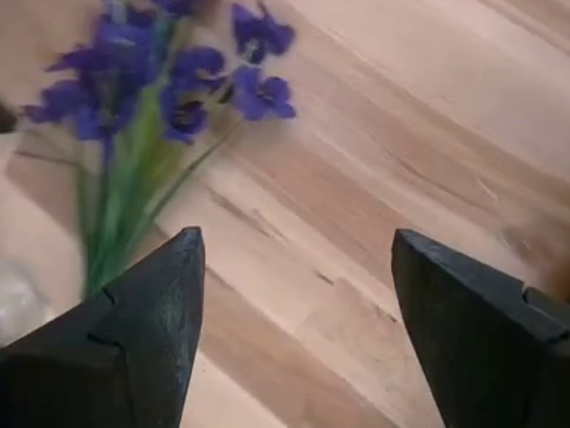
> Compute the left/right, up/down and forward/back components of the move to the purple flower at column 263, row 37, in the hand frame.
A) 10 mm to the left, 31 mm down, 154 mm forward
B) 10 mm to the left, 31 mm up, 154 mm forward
B
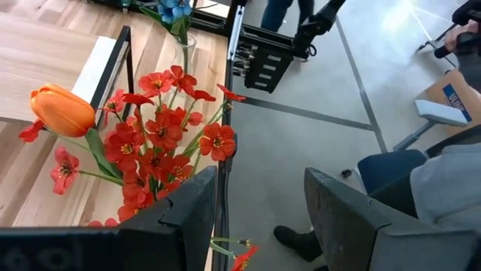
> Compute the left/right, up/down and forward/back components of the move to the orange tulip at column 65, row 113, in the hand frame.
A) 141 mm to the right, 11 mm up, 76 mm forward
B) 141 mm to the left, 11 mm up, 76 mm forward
B
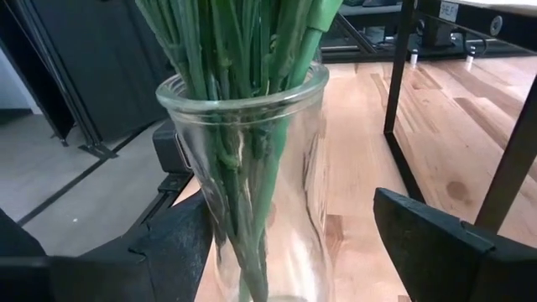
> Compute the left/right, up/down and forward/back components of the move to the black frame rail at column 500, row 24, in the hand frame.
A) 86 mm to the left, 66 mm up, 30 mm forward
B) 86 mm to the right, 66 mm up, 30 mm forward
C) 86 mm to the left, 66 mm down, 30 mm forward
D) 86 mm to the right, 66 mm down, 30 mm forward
B
